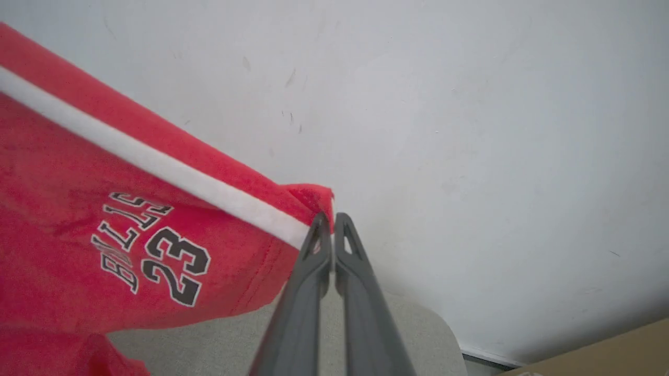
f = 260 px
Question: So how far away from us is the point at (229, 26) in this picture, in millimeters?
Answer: 324 mm

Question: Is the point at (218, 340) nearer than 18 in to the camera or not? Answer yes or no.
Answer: yes

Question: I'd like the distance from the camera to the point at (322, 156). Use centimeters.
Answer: 42.8 cm

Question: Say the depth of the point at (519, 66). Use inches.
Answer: 12.1 in

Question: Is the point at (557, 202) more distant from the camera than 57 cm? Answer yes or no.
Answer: no

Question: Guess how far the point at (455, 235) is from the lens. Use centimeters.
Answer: 49.9 cm

